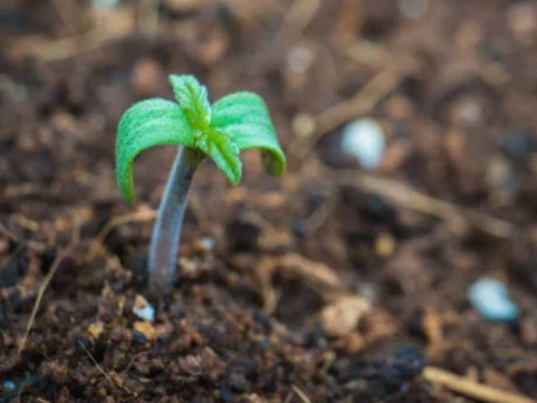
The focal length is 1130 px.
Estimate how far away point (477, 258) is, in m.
0.202
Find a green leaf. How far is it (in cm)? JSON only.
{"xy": [147, 135], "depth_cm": 13.9}
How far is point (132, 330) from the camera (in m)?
0.156
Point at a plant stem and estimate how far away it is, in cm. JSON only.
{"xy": [171, 220], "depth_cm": 15.6}
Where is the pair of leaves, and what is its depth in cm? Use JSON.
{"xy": [198, 130], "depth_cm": 14.4}
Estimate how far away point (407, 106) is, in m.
0.222
